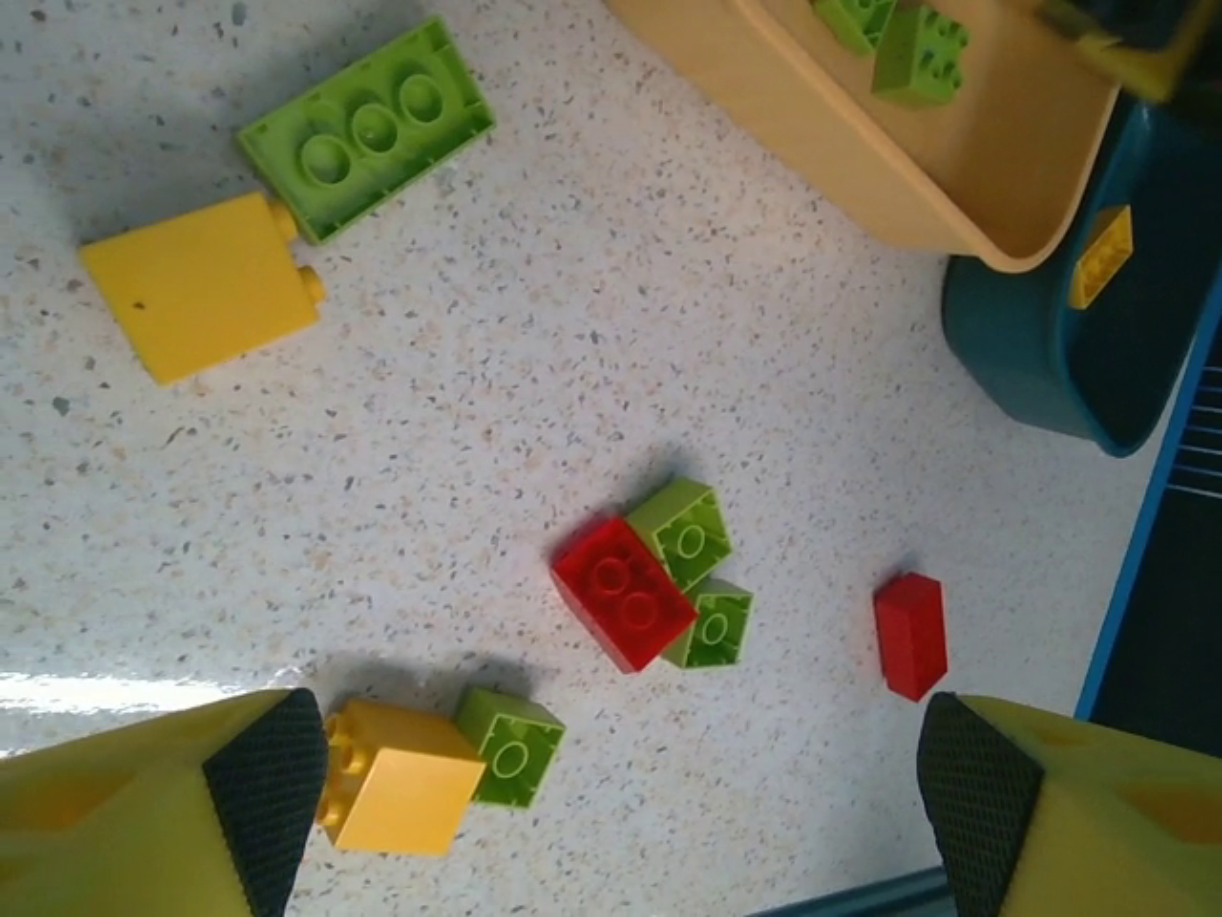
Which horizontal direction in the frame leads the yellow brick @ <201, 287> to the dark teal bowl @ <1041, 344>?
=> Right.
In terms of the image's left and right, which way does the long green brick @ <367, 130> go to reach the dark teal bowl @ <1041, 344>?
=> Right.
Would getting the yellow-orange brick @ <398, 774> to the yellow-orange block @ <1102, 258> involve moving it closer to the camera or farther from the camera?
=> Farther.
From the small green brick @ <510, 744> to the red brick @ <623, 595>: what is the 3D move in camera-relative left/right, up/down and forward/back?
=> Right 0.038 m, up 0.047 m, forward 0.018 m.
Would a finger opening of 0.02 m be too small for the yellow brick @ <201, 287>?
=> Yes.
